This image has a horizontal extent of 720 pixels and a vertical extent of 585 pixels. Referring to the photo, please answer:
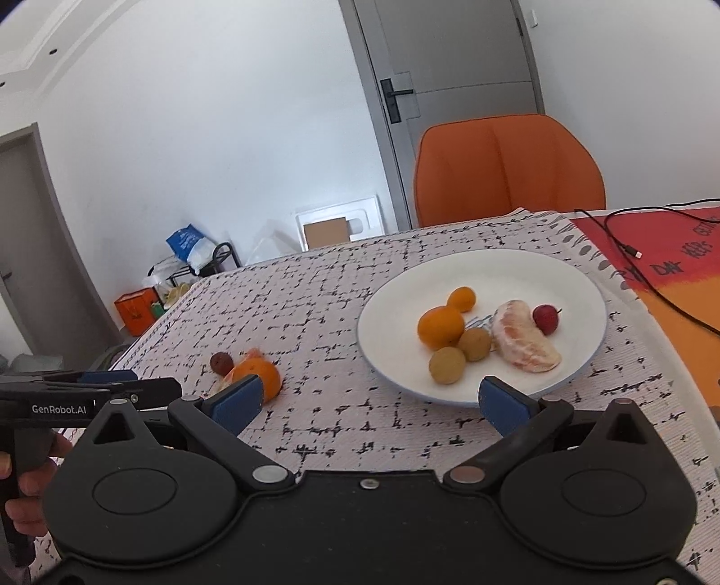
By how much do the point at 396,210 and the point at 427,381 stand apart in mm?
1592

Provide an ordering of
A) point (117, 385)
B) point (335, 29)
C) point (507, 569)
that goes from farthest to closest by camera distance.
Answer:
point (335, 29)
point (117, 385)
point (507, 569)

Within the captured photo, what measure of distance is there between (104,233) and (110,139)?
755mm

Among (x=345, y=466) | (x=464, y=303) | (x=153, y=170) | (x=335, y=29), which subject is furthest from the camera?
(x=153, y=170)

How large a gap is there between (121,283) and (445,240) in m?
2.750

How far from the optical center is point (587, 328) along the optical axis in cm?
21.5

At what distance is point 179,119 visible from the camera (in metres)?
1.563

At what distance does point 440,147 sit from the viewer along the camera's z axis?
2.324 ft

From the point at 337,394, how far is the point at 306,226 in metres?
1.634

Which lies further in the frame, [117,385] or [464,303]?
[464,303]

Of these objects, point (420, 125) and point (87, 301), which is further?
point (87, 301)

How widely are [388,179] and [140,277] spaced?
6.476 feet

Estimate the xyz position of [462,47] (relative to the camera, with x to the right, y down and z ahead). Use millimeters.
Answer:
(456, -1228, 1266)

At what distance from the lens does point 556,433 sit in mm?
71

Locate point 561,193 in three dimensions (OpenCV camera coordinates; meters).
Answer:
(0.463, -0.251, 0.689)

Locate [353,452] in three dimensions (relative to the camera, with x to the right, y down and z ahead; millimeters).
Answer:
(-11, 107, 213)

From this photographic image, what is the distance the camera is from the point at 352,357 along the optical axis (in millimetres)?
305

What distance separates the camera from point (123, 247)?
202.9cm

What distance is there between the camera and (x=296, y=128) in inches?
62.19

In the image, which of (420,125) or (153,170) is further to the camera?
(153,170)

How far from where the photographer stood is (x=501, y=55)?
125.5cm

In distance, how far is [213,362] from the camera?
1.046 ft

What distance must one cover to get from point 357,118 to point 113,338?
2586mm
